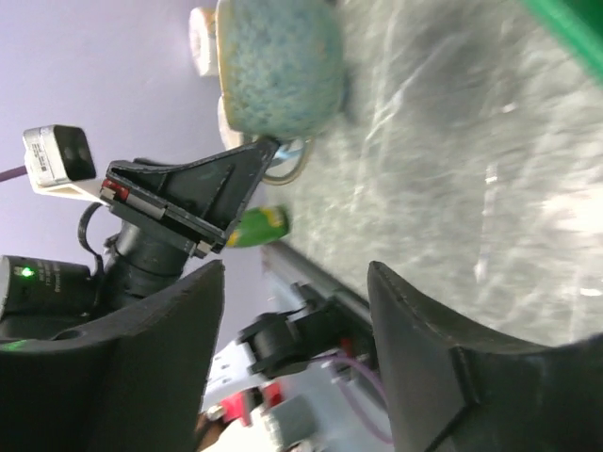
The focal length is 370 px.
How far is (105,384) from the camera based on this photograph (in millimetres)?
65

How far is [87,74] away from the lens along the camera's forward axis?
1.933 feet

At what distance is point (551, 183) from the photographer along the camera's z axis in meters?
0.258

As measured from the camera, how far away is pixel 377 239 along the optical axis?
0.456 m

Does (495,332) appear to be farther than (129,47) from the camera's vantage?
No

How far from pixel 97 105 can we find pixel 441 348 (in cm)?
69.1

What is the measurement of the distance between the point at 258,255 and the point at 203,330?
72.7 centimetres

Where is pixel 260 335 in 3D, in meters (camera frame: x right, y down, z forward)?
(-0.068, 0.157, 0.521)

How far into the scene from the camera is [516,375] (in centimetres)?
4.6

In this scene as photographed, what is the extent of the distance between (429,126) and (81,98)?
0.553 meters

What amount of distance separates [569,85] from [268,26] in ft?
0.644

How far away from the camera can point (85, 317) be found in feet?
0.888

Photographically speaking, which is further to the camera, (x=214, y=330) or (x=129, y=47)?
(x=129, y=47)

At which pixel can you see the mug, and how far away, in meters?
[278, 65], 0.243 meters

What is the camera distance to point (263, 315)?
54.8cm

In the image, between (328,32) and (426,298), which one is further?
(328,32)

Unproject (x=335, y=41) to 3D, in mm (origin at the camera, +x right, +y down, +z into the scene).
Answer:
(19, -127, 257)

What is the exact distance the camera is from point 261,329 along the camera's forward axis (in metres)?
0.526
